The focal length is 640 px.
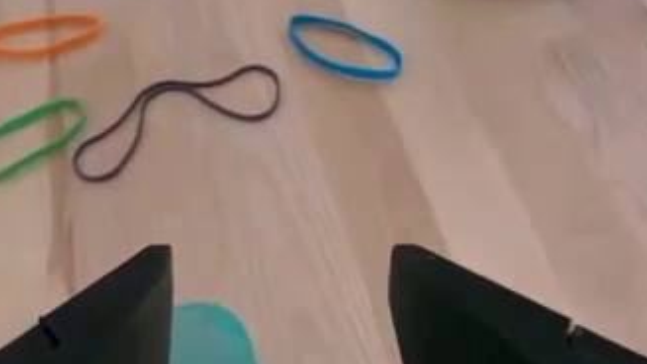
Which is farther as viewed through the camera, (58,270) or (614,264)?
(614,264)

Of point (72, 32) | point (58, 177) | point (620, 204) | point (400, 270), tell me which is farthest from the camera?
point (72, 32)

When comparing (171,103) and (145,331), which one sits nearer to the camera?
(145,331)

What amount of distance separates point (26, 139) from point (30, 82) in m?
0.043

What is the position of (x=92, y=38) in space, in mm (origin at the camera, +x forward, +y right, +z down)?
(388, -148, -92)

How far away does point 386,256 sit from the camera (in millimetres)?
330

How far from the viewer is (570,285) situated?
332 millimetres

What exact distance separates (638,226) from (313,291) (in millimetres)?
169

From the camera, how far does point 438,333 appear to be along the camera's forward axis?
9.2cm

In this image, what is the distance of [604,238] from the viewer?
1.142 ft

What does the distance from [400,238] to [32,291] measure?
187mm

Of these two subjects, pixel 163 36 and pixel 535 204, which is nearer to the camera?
pixel 535 204

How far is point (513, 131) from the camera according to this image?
1.240ft

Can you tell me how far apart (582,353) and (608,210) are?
0.307m

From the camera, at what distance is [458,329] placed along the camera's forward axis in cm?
8.6

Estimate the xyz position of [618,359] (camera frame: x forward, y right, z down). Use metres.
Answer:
(0.073, 0.030, 0.018)

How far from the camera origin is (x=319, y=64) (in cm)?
39.2

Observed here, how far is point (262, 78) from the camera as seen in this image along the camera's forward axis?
1.257 feet

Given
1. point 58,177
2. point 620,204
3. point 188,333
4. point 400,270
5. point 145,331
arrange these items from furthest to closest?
point 620,204 → point 58,177 → point 188,333 → point 400,270 → point 145,331

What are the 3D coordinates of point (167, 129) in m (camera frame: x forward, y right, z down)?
(0.357, -0.090, -0.030)

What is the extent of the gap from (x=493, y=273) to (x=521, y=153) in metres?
0.077

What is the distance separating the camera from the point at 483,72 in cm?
39.9

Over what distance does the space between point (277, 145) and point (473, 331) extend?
0.283 meters
